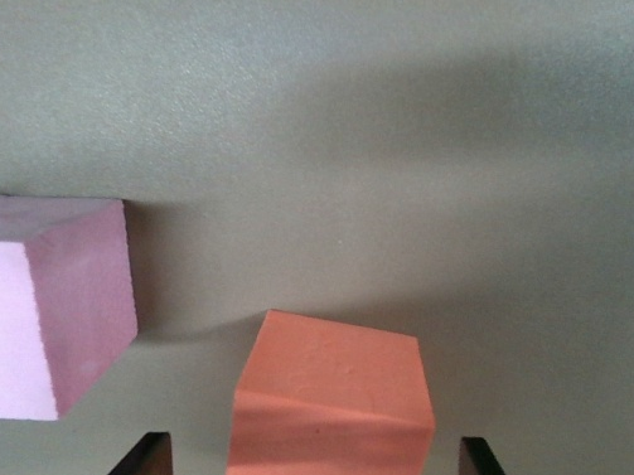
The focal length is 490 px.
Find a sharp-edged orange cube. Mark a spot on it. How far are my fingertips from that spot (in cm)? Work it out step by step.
Where the fingertips would meet: at (316, 462), depth ≈ 16.4 cm
Sharp-edged orange cube: at (327, 434), depth ≈ 15.0 cm
Forward = object depth − fingertip depth = 15.0 − 16.4 = -1.4 cm
Right of the fingertips ≈ 0.4 cm
Down from the fingertips ≈ -1.4 cm
Straight-line distance = √(forward² + right² + down²) = √((-1.4)² + 0.4² + (-1.4)²) = 2.0 cm
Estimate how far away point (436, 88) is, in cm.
17.0
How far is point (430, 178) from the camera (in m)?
0.181
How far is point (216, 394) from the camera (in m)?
0.217
